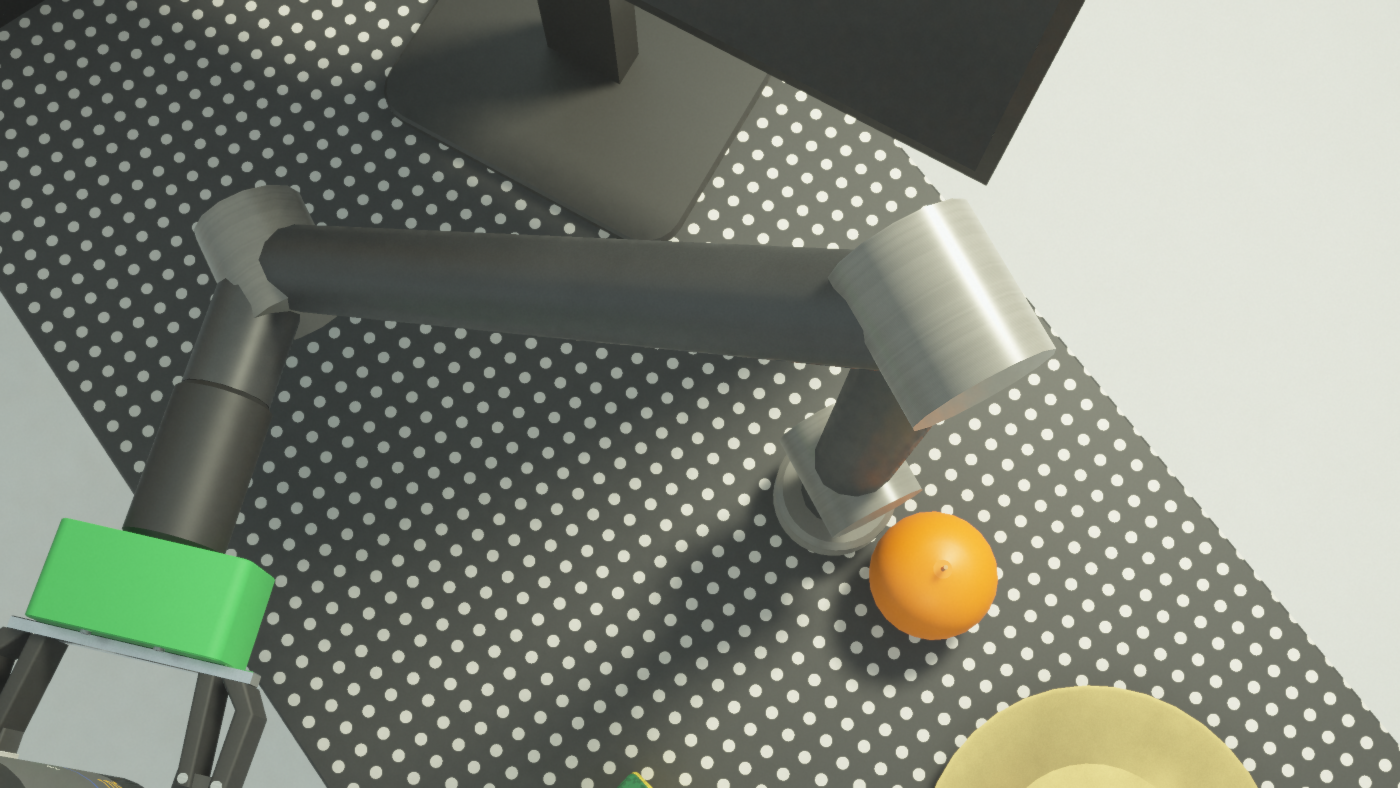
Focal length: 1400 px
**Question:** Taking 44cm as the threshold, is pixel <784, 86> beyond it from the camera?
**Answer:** Yes.

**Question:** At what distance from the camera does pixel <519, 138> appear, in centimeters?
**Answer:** 90.9cm.

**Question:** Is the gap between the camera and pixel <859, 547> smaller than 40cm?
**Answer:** No.

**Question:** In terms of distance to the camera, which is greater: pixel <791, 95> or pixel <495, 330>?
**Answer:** Pixel <791, 95>.

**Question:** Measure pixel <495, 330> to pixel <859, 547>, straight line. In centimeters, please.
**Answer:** 32.4cm.

